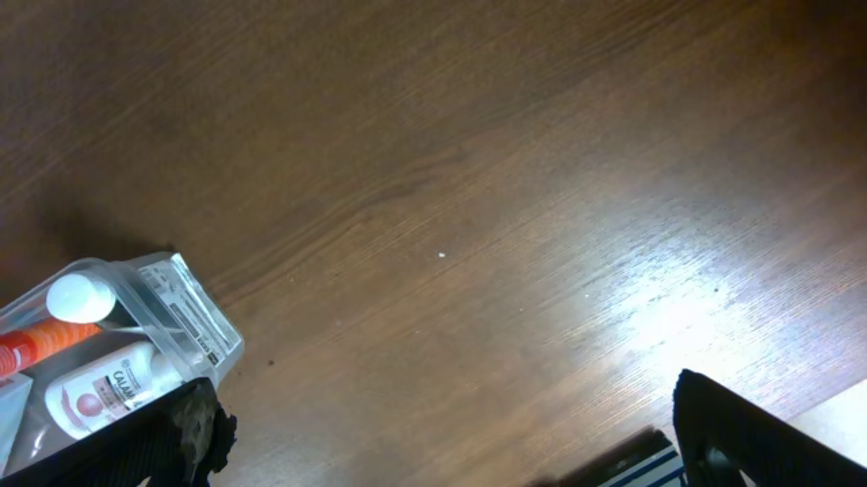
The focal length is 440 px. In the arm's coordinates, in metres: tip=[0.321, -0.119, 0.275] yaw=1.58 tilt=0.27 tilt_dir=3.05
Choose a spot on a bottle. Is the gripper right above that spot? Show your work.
Bottle: pixel (31, 344)
Spot straight below the gripper: (422, 229)
Error right in the picture ≈ -0.272 m
Error up in the picture ≈ -0.070 m
Picture right, in the arm's axes = (cos(yaw), sin(yaw)) = (cos(1.58), sin(1.58)) = (-0.009, 1.000)
Picture up, in the arm's axes = (-sin(yaw), cos(yaw)) = (-1.000, -0.009)
Move = error right × picture right + error up × picture up = -0.272 × (-0.009, 1.000) + (-0.070) × (-1.000, -0.009) = (0.072, -0.271) m
Target = tip + move = (0.321, -0.119) + (0.072, -0.271) = (0.393, -0.390) m
Distance to move = √(0.072² + (-0.271)²) = 0.280 m
Lined up (within 0.02 m)? 0.280 ≥ 0.02, so no
